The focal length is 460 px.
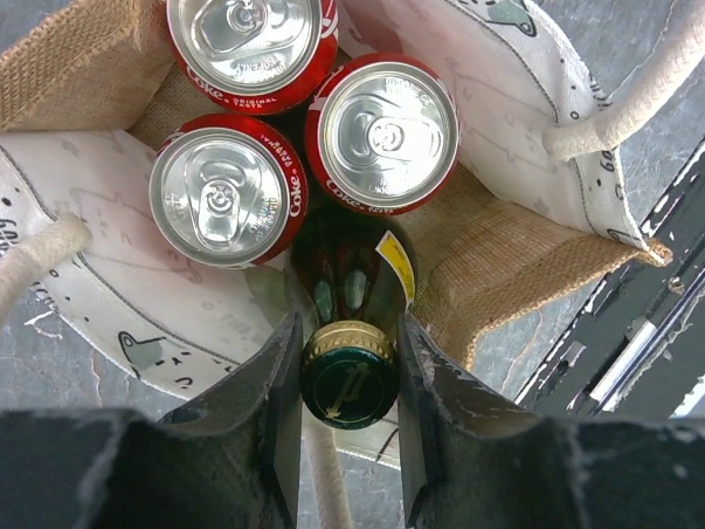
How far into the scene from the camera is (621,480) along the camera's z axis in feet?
0.100

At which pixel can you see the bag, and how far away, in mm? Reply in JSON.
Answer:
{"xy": [498, 263], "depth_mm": 196}

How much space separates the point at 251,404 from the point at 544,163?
15.4 cm

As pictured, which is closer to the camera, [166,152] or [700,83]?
[166,152]

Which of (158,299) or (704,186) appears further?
(704,186)

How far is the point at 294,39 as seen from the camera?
0.162 m

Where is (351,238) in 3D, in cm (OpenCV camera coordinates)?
(0.0, -1.1, 19.0)

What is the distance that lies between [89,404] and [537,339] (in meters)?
0.326

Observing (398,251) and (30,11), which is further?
(30,11)

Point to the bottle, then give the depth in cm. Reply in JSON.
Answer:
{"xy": [352, 281], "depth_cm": 16.5}

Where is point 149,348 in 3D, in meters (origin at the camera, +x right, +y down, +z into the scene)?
(-0.073, 0.030, 0.164)

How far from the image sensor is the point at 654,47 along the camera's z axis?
27.4 cm

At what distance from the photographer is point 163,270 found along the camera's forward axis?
198mm

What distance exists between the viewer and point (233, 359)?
0.180 meters

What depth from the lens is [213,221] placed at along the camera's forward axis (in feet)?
0.586

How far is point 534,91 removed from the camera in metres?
0.157

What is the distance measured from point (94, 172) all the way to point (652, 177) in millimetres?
327

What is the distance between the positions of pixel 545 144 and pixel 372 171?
0.063 metres

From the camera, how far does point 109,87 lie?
17.3cm
